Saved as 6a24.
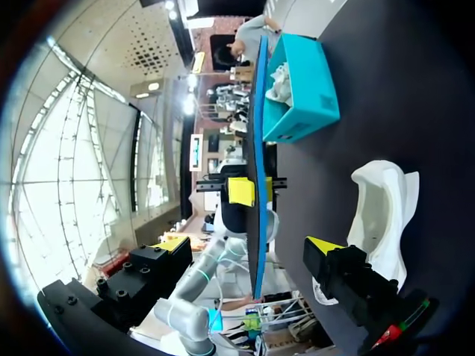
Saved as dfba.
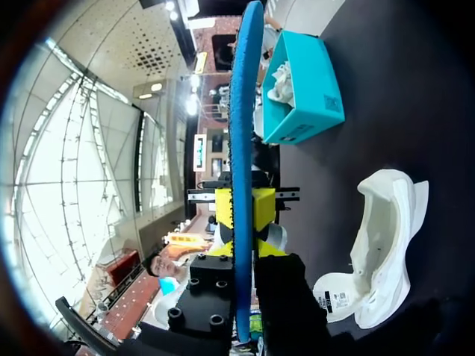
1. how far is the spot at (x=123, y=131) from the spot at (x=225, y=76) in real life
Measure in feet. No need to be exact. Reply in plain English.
Around 14 ft, point to point.
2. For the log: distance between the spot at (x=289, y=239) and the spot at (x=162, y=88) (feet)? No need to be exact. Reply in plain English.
approx 23 ft
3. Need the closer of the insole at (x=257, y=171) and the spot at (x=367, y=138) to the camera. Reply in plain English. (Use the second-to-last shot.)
Closer: the insole at (x=257, y=171)
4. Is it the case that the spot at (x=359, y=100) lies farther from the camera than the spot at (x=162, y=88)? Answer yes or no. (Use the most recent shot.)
No
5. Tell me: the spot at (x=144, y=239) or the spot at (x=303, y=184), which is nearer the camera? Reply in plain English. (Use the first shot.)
The spot at (x=303, y=184), it seems.
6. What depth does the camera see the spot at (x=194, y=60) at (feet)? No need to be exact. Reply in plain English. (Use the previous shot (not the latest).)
16 ft, roughly.
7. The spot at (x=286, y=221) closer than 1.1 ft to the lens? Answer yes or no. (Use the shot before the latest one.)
No
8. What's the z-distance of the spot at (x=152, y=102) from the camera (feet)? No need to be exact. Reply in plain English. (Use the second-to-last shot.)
The camera is 18 ft from the spot at (x=152, y=102).
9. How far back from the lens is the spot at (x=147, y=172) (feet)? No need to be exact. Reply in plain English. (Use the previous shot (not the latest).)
It's about 19 ft away.
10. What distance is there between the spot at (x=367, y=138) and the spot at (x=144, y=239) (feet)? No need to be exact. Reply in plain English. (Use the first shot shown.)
About 22 ft.
